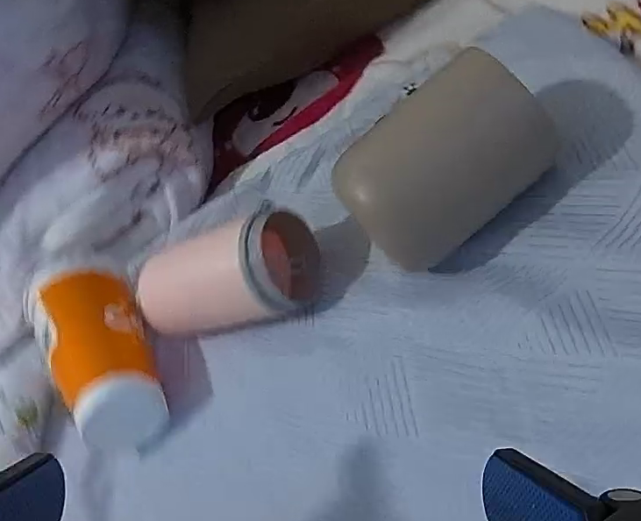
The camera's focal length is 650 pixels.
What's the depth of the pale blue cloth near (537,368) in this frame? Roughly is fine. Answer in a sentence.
The distance between the lens and the pale blue cloth near (537,368) is 11 inches.
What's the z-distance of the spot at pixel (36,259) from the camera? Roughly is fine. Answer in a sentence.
The camera is separated from the spot at pixel (36,259) by 20 inches.
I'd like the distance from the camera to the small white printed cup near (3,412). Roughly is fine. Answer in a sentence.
The z-distance from the camera to the small white printed cup near (3,412) is 18 inches.
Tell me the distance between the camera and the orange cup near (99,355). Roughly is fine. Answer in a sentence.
The distance from the camera to the orange cup near (99,355) is 15 inches.
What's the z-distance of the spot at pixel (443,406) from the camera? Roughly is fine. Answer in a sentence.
The depth of the spot at pixel (443,406) is 12 inches.
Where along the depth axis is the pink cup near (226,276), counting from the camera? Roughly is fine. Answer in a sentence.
In this image, the depth of the pink cup near (226,276) is roughly 14 inches.
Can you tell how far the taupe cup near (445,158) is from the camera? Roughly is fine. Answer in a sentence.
The depth at the taupe cup near (445,158) is 12 inches.
